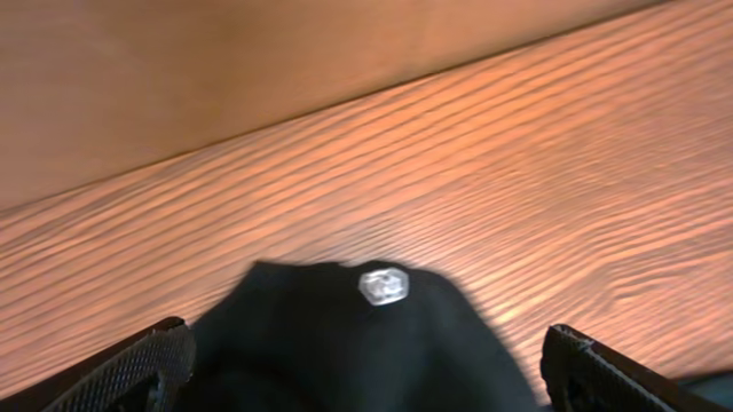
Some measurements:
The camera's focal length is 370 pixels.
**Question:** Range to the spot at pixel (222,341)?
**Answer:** Around 18.8 cm

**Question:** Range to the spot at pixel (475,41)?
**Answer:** Around 23.7 cm

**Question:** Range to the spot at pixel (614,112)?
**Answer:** Around 25.1 cm

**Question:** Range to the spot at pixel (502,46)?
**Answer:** Around 25.7 cm

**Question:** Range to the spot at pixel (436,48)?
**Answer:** Around 22.7 cm

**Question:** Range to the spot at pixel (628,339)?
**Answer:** Around 20.1 cm

